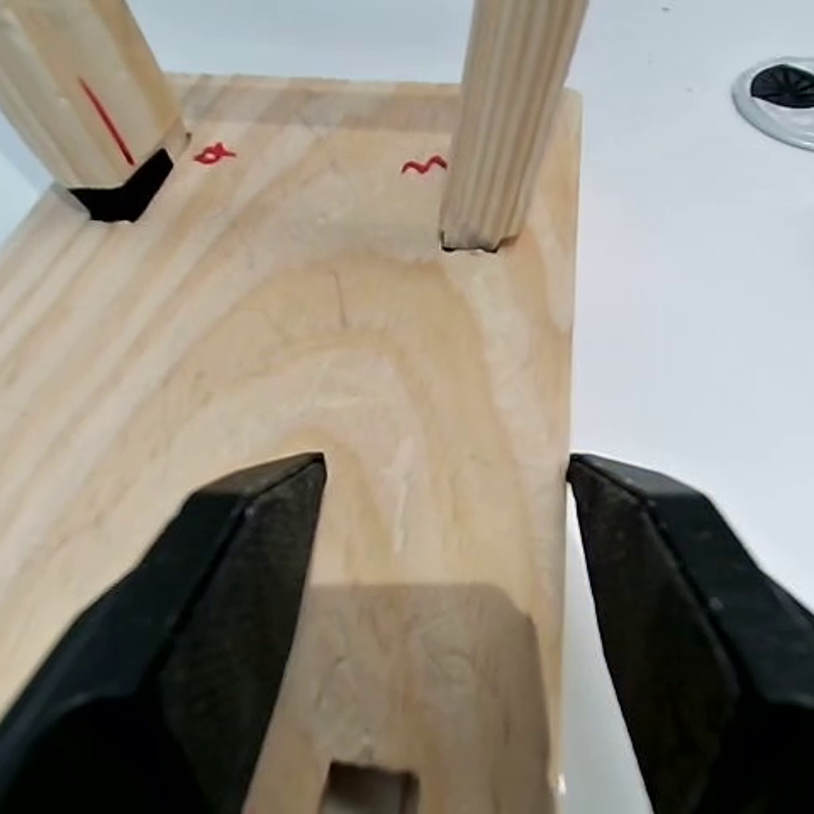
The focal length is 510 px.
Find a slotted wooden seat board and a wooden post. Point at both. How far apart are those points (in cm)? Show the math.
Slotted wooden seat board: pixel (284, 309), depth ≈ 13.0 cm
Wooden post: pixel (521, 46), depth ≈ 9.6 cm
Offset across the image ≈ 6.8 cm
Depth offset = 13.0 - 9.6 = 3.4 cm
Straight-line distance = √(offset across the image² + depth offset²) = √(6.8² + 3.4²) = 7.6 cm
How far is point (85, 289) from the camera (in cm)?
13.5
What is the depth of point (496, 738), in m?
0.084
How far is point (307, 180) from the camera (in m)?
0.153
